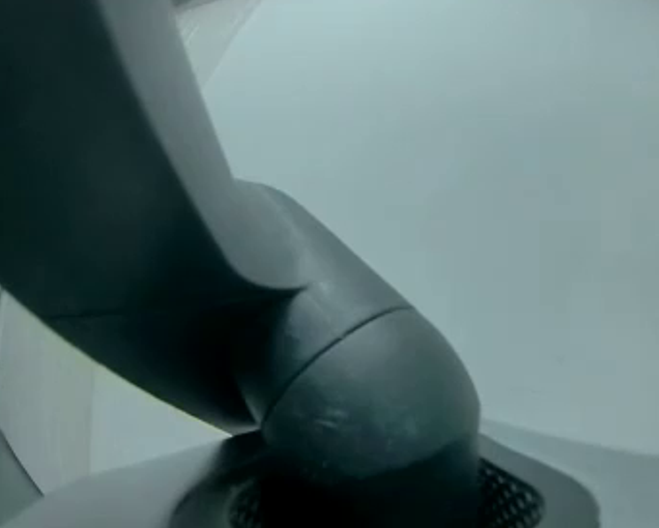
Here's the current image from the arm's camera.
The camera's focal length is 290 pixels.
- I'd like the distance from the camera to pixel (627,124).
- Approx. 34.0 cm
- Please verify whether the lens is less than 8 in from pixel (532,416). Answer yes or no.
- No
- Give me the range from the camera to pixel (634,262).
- Approx. 29.4 cm
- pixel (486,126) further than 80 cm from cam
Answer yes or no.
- No
